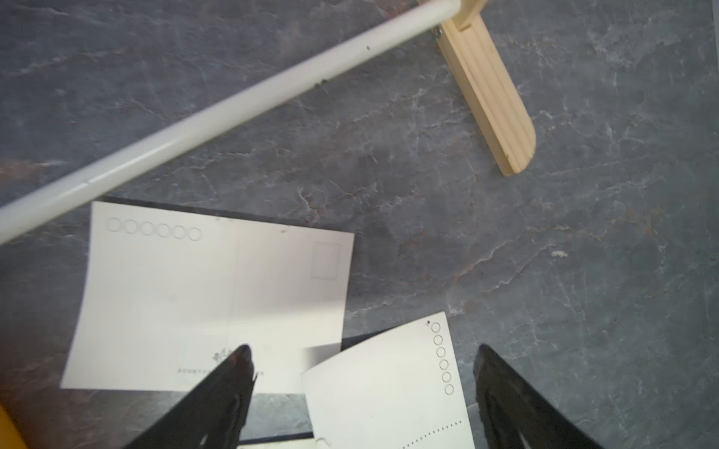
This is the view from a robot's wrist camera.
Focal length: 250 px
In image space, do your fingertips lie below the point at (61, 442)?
No.
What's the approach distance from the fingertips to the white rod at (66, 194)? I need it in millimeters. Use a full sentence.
Looking down the gripper's axis, the fingertips are behind the white rod at (66, 194) by 49 millimeters.
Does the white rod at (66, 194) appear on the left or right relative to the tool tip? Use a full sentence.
In this image, the white rod at (66, 194) sits on the gripper's left.
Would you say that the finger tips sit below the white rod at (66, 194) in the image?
Yes.
